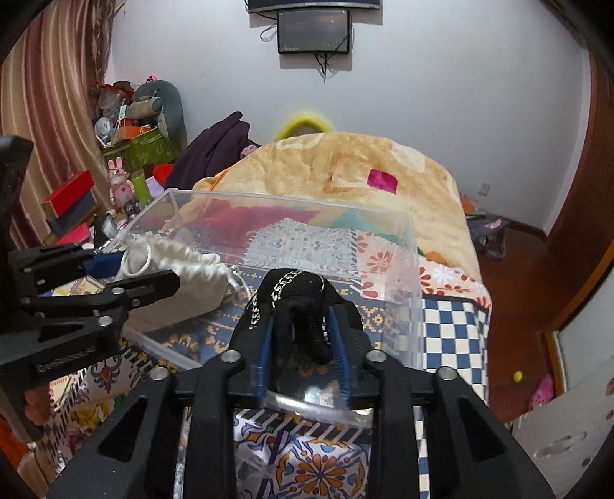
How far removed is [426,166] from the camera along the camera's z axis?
2.026ft

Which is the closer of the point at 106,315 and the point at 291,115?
the point at 106,315

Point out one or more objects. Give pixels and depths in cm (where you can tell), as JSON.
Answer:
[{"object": "white pouch", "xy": [184, 276], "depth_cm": 16.0}, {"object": "checkered cloth", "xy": [453, 338], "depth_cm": 17.0}, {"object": "silver-patterned cord", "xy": [278, 289]}]

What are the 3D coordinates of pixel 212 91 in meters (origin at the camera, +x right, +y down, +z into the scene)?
(-0.579, -1.078, 1.216)

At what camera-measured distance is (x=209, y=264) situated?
0.184m

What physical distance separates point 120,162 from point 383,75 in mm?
1416

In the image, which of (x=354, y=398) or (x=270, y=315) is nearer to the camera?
(x=354, y=398)

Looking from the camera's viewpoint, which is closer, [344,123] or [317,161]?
[317,161]

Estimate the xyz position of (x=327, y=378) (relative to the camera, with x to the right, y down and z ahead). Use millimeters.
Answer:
(20, 93, 160)

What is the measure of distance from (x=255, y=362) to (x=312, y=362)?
10.6cm

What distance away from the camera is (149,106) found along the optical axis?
44.56 inches

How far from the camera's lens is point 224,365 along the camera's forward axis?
7.1 cm

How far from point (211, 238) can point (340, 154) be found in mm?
512

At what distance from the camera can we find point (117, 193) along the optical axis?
0.803 meters

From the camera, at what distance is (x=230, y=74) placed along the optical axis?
112.8 centimetres

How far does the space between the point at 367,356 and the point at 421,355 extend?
0.044 meters

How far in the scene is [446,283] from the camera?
0.808ft

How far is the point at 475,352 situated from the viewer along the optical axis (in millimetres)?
156
